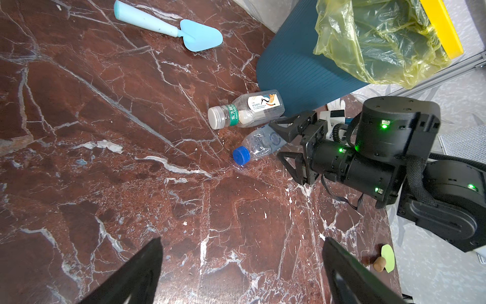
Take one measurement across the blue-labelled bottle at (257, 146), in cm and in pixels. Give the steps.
Physical size ≈ 5.0 cm
Edges: (250, 133), (263, 156)
Size in the image = sqrt((263 - 250)^2 + (156 - 133)^2) = 26 px
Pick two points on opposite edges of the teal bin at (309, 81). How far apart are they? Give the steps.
Physical size ≈ 18.6 cm
Edges: (279, 29), (324, 104)
Size in the image = sqrt((324 - 279)^2 + (104 - 29)^2) = 87 px
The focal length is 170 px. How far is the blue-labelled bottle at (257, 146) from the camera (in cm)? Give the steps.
Distance = focal length * physical size / size in the image = 170 * 5.0 / 26 = 32.7 cm
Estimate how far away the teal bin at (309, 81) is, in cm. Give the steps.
Distance = focal length * physical size / size in the image = 170 * 18.6 / 87 = 36.3 cm
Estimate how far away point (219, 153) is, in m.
0.340
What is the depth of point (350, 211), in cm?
53.0
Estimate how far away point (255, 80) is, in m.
0.449
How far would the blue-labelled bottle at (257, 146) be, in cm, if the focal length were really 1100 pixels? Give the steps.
Distance = focal length * physical size / size in the image = 1100 * 5.0 / 26 = 211.5 cm
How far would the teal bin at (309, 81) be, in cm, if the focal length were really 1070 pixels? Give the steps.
Distance = focal length * physical size / size in the image = 1070 * 18.6 / 87 = 228.8 cm
